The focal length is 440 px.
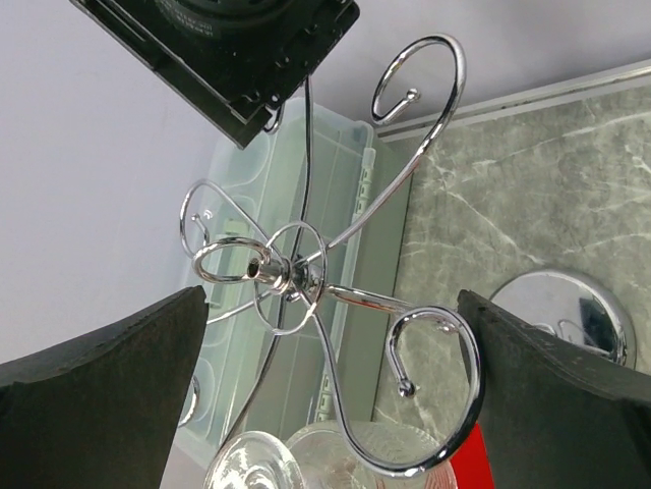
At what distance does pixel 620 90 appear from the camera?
434 mm

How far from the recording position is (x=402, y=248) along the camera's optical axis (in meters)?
0.59

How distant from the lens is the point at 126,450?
0.10 metres

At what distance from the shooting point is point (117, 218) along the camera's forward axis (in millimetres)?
551

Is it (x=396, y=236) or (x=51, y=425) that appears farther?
(x=396, y=236)

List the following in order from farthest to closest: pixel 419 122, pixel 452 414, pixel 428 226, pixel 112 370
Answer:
pixel 419 122 > pixel 428 226 > pixel 452 414 > pixel 112 370

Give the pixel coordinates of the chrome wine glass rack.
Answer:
(289, 271)

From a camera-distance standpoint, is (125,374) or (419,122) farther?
(419,122)

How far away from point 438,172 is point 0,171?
506 millimetres

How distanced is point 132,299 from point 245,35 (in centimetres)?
46.6

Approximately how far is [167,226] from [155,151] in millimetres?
98

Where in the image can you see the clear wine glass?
(323, 456)

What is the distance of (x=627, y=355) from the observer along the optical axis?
36.6 cm

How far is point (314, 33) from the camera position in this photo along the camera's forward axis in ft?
0.65

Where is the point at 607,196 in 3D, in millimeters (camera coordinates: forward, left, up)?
(414, -277, 47)

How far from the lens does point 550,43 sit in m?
0.47

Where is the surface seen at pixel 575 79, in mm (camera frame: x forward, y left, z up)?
(488, -287, 189)

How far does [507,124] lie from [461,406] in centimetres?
33.4

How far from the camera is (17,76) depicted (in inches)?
19.09
